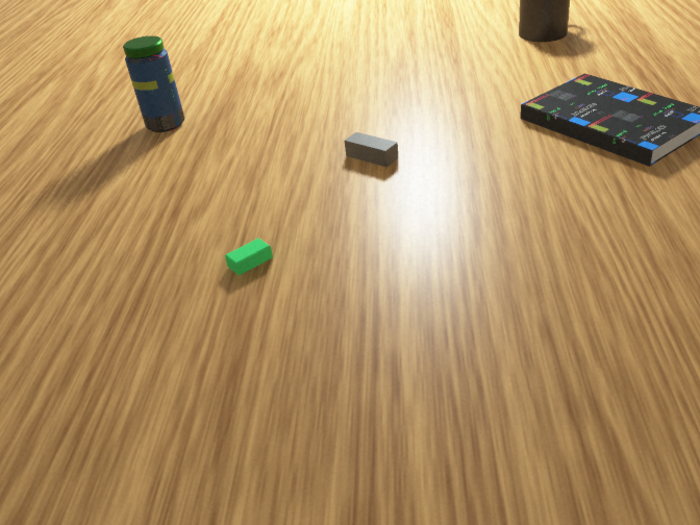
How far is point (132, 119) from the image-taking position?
116.9cm

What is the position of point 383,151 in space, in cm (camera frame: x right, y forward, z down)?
(4.5, 93.9, -14.8)

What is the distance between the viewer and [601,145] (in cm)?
92.8

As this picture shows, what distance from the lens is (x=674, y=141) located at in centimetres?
89.9

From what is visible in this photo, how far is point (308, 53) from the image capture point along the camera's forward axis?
4.376 feet

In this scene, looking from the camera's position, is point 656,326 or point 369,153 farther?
point 369,153

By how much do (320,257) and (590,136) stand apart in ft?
1.362

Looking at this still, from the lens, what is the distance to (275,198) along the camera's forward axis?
0.916 metres

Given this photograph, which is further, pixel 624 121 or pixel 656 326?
pixel 624 121

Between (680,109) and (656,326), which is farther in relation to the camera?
(680,109)

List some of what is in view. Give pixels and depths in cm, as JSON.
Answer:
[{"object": "book", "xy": [618, 118], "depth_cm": 94.6}, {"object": "block", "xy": [371, 149], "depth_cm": 95.1}, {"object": "jar", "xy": [153, 83], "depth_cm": 106.4}]

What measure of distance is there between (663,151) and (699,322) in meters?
0.321

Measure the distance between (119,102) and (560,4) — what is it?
788 millimetres

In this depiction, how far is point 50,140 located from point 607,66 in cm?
90.8

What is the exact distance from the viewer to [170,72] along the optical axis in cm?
107.8

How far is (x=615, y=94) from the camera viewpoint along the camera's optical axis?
100.7cm

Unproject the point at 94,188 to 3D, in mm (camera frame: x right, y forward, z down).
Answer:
(-355, 990, -103)

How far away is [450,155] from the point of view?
0.959 m
